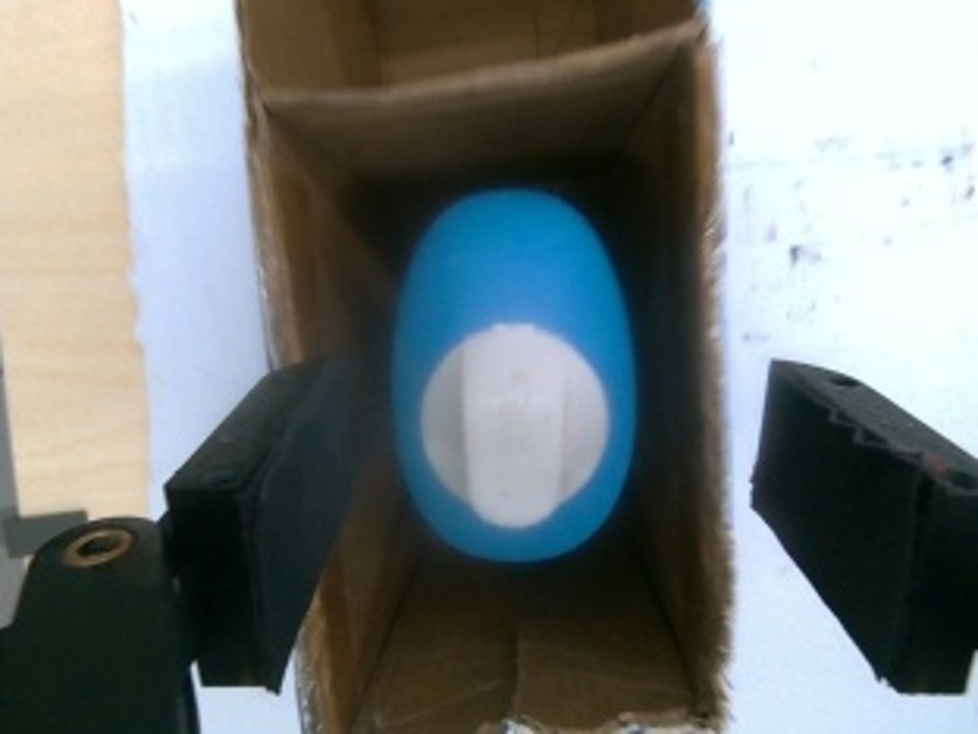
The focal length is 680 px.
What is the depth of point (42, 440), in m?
0.35
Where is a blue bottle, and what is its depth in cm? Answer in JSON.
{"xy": [512, 384], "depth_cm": 11.6}
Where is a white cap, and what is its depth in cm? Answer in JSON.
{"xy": [512, 425], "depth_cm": 11.6}
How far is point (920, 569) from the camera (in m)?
0.07
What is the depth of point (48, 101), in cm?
33.7
